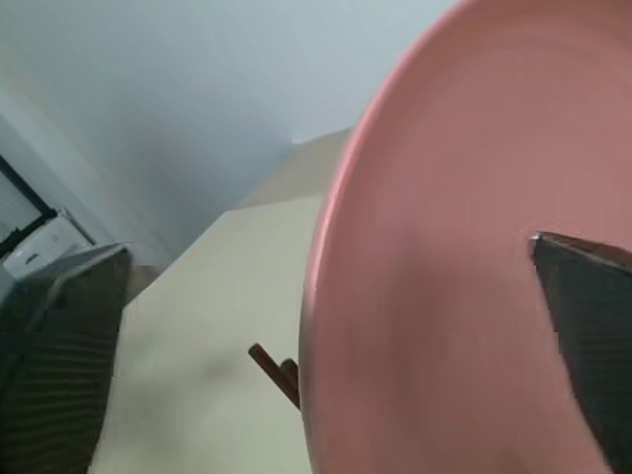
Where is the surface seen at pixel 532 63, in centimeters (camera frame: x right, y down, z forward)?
(5.7, -4.6, 14.8)

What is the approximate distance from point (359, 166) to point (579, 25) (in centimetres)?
8.9

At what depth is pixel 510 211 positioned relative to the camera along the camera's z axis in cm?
14.5

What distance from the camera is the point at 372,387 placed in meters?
0.115

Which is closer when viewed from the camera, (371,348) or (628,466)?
(628,466)

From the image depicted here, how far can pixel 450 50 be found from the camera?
0.126m

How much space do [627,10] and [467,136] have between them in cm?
6.1

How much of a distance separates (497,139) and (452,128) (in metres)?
0.018

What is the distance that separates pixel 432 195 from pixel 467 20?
1.59 inches

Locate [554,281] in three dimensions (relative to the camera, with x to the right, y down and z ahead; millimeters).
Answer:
(42, 8, 99)

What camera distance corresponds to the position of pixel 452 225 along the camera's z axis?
0.437 feet

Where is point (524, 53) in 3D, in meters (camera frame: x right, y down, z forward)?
(0.054, -0.048, 0.145)

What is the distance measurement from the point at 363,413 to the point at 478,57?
0.088 meters

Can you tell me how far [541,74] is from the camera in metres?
0.150

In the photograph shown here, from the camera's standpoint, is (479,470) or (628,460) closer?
(628,460)

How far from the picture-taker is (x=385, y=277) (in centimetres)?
11.9

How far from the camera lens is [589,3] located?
0.146 meters

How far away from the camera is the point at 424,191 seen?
129 millimetres

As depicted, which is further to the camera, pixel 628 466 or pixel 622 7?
pixel 622 7

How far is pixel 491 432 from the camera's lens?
0.123 m
